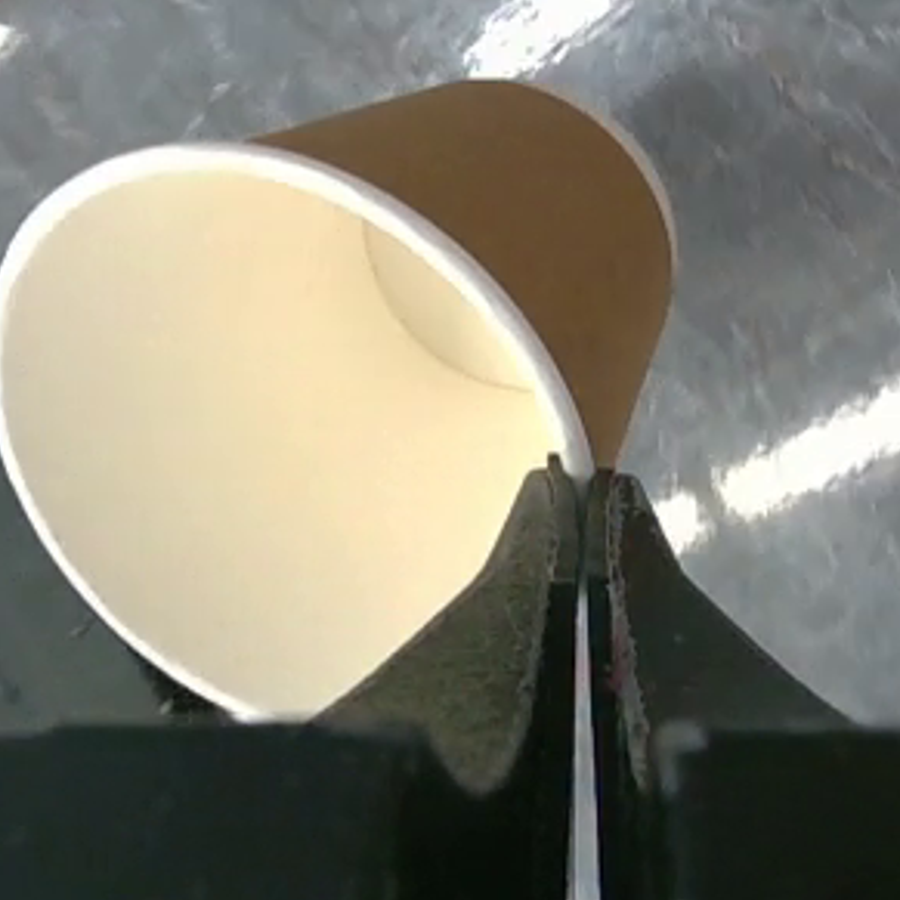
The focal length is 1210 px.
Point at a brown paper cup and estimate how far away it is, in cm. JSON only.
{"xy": [282, 360], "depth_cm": 20.8}
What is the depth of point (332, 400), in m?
0.215
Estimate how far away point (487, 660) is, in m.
0.089
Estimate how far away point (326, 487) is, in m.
0.204
